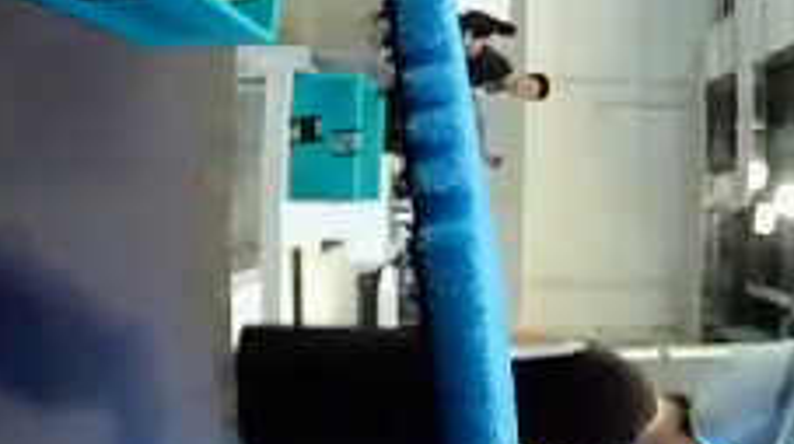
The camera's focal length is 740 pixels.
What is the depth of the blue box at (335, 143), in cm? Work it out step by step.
True span ≈ 27.5 cm
Edges: (335, 75), (335, 201)
Span in pixels = 201 - 75 = 126 px
Depth = focal length × true span / span in pixels = 740 × 27.5 / 126 = 161.5 cm
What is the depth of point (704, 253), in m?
8.56
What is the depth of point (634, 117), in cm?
852.4
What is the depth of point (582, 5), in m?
8.50
